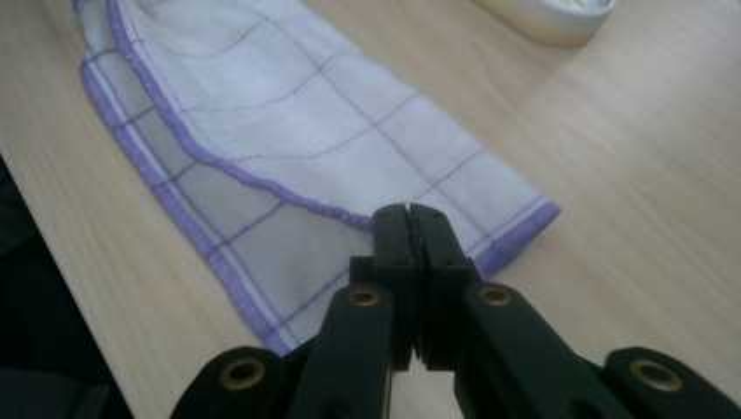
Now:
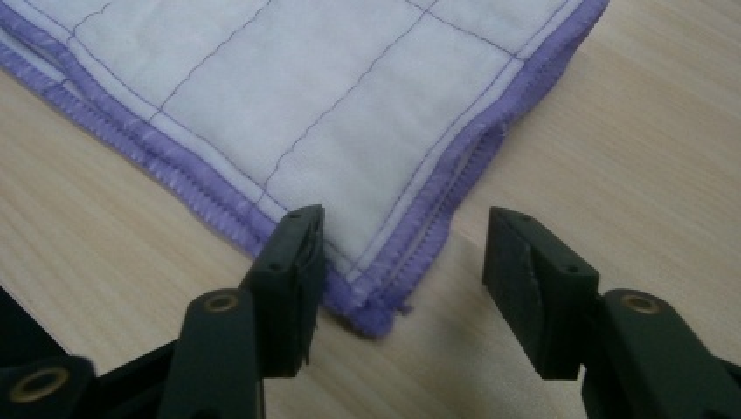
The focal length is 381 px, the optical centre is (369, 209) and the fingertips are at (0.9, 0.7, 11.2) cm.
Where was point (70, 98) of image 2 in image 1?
[169, 195]
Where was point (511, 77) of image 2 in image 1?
[480, 248]
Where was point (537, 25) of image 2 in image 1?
[505, 219]
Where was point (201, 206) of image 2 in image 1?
[238, 298]
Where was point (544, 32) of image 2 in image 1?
[509, 225]
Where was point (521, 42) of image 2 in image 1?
[493, 228]
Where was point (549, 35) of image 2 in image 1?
[512, 229]
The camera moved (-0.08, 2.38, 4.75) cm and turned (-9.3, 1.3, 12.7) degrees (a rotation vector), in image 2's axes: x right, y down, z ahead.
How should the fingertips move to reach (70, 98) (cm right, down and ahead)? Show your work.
In image 1: (169, 195)
Lens distortion: small
Without the rotation = (169, 195) rotated by (9.3, -1.3, -12.7) degrees = (151, 179)
Parallax in x = 151 − 70 = 81 px
Pixels from centre = 151 − 369 = -218 px
Depth = (focal length × move right − pixels from centre × move ahead) ÷ parallax = (381 × (-0.08) − (-218) × 4.75) ÷ 81 = (-30.48 − (-1035.5)) ÷ 81 = 1005.02 ÷ 81 = 12.4 cm
Right of the camera = (x − centre x) × depth ÷ focal length = (70 − 369) × 12.4 ÷ 381 = -9.7 cm
Down from the camera = (y − centre y) × depth ÷ focal length = (98 − 209) × 12.4 ÷ 381 = -3.6 cm
From the fingertips = (right, down, depth) − fingertips = (-9.7, -3.6, 12.4) − (0.9, 0.7, 11.2) = (-10.6, -4.3, 1.2) cm
Is that point where the fingertips would close? no
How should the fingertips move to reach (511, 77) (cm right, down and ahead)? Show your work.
In image 1: (480, 248)
Lens distortion: small
Without the rotation = (480, 248) rotated by (9.3, -1.3, -12.7) degrees = (470, 162)
Parallax in y = 162 − 77 = 85 px
Pixels from centre = 162 − 209 = -47 px
Depth = (focal length × move down − pixels from centre × move ahead) ÷ parallax = (381 × 2.38 − (-47) × 4.75) ÷ 85 = (906.78 − (-223.25)) ÷ 85 = 1130.03 ÷ 85 = 13.3 cm
Right of the camera = (x − centre x) × depth ÷ focal length = (511 − 369) × 13.3 ÷ 381 = 5.0 cm
Down from the camera = (y − centre y) × depth ÷ focal length = (77 − 209) × 13.3 ÷ 381 = -4.6 cm
From the fingertips = (right, down, depth) − fingertips = (5.0, -4.6, 13.3) − (0.9, 0.7, 11.2) = (4.1, -5.3, 2.1) cm
Is that point where the fingertips would close? no
